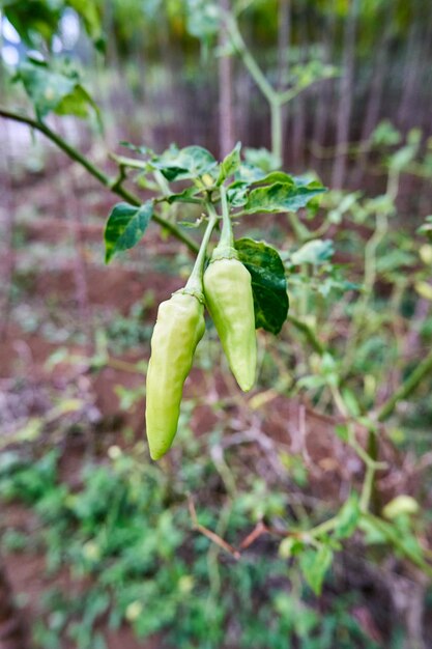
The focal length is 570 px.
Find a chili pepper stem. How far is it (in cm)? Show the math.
Location: (200, 258)
Edges: (192, 293), (212, 205)
Apparent size = sqrt((212 - 192)^2 + (293 - 205)^2) = 90 px
Actual size: about 3.0 cm
Distance from the camera = focal length * actual size / apparent size = 570 * 3.0 / 90 = 19.0 cm
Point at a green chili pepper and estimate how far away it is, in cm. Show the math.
Location: (174, 355)
Edges: (151, 456), (211, 216)
Apparent size = sqrt((211 - 151)^2 + (456 - 216)^2) = 247 px
Actual size: about 8.0 cm
Distance from the camera = focal length * actual size / apparent size = 570 * 8.0 / 247 = 18.5 cm
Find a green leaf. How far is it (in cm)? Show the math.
Location: (265, 283)
Edges: (251, 238), (278, 333)
Apparent size = sqrt((278 - 251)^2 + (333 - 238)^2) = 99 px
Actual size: about 3.3 cm
Distance from the camera = focal length * actual size / apparent size = 570 * 3.3 / 99 = 19.0 cm
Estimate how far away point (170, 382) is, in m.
0.183
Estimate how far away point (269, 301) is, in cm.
19.5
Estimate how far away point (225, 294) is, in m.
0.184
